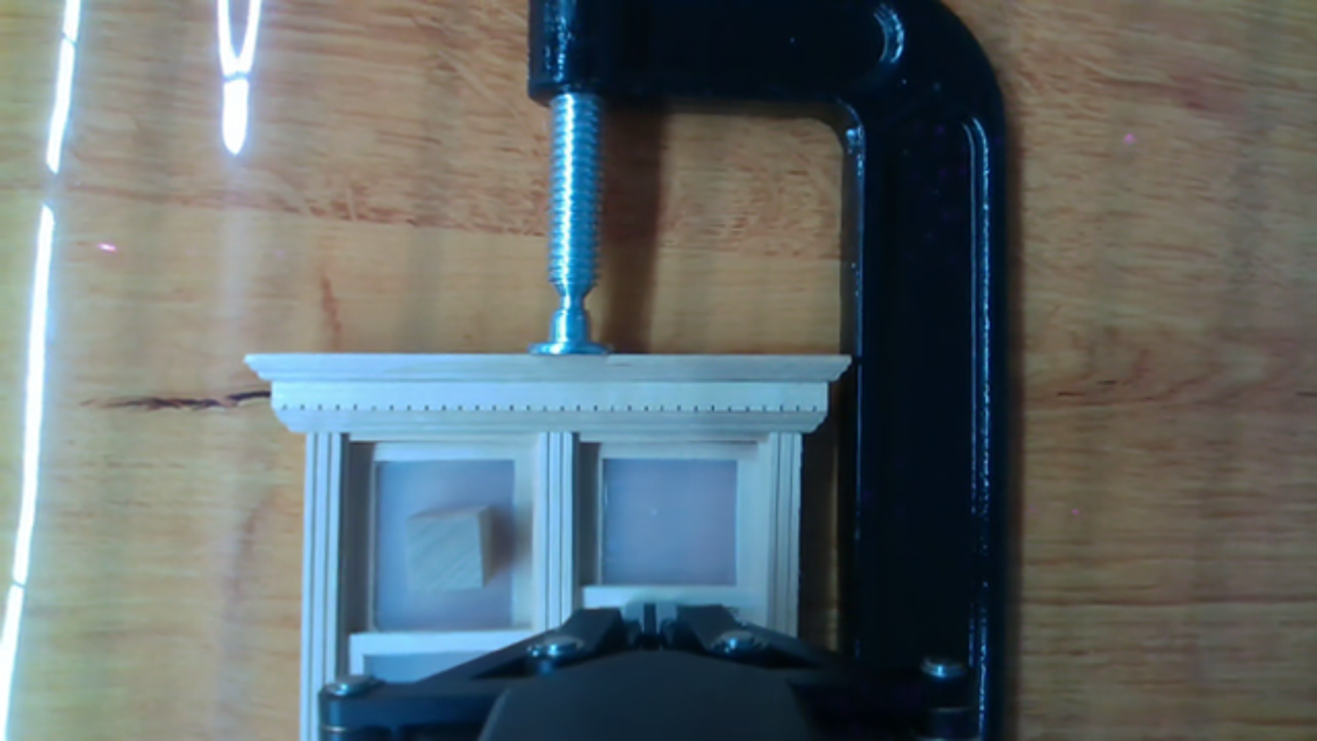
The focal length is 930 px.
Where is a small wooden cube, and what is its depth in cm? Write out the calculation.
Position in the image: (449, 546)
Endpoints: (408, 552), (490, 547)
Size in pixels = √((490 - 408)² + (552 - 547)²) = 82 px
Real size ≈ 2.2 cm
Depth = focal length × real size / size in pixels = 930 × 2.2 / 82 = 25.0 cm
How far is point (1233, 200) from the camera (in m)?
0.278
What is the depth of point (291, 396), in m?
0.251
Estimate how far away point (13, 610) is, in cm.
26.7
